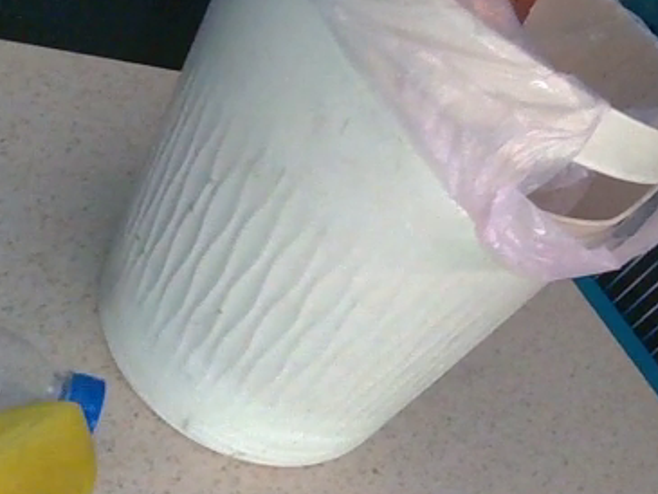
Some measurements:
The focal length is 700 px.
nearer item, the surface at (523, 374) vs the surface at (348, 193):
The surface at (348, 193).
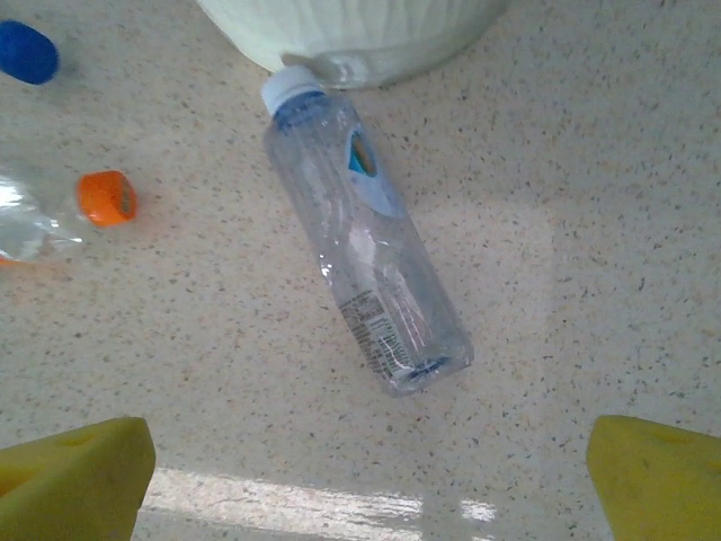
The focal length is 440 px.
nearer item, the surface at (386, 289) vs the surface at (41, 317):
The surface at (386, 289).
